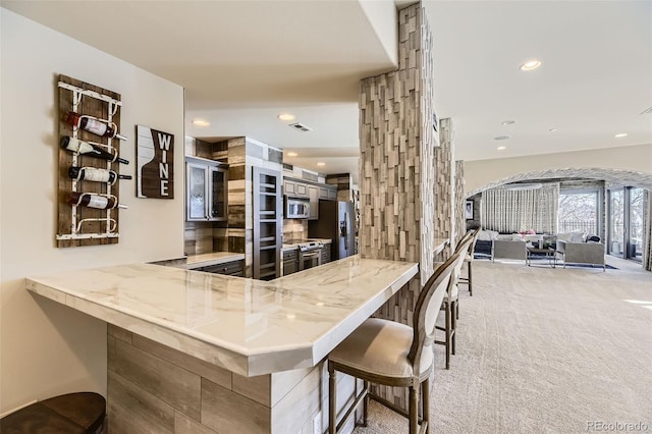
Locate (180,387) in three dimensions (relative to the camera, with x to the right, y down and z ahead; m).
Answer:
(-0.66, 0.77, 1.29)

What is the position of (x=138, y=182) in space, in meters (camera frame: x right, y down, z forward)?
(-1.28, -0.23, 1.95)

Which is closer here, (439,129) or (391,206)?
(391,206)

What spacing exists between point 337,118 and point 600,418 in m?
3.19

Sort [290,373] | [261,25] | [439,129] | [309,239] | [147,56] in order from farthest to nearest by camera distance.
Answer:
[309,239] > [439,129] > [147,56] > [261,25] > [290,373]

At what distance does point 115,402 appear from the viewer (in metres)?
1.62

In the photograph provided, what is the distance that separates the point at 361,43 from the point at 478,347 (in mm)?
2886

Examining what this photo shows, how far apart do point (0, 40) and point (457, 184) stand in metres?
6.65

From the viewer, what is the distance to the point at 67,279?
1438 mm

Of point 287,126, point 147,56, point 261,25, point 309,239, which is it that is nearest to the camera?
point 261,25

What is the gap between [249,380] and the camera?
3.56 feet

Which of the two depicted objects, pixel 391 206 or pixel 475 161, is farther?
pixel 475 161

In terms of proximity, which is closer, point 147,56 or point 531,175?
point 147,56

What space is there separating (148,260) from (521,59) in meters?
3.42

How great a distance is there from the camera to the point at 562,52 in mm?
2375

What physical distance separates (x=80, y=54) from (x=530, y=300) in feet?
19.2

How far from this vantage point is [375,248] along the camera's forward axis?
81.9 inches

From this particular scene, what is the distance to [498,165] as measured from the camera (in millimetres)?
6555

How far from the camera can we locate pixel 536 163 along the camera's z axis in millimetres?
6207

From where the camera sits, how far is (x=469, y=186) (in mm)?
6840

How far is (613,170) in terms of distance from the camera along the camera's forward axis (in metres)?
5.75

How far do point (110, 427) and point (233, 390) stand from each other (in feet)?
3.81

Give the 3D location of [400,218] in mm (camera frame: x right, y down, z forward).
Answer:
(517, 11, 1973)
